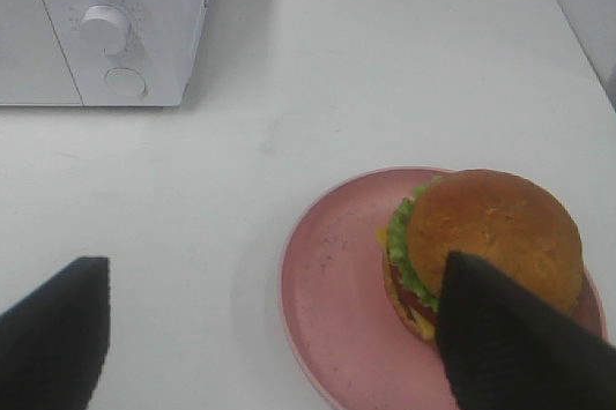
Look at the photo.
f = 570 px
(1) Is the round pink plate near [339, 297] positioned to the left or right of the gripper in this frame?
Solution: right
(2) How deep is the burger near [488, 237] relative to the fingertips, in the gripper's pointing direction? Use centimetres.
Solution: 18.2
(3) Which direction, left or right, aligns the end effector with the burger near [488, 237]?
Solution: right
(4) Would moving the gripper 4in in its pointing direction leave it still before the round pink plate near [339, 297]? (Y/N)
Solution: Y
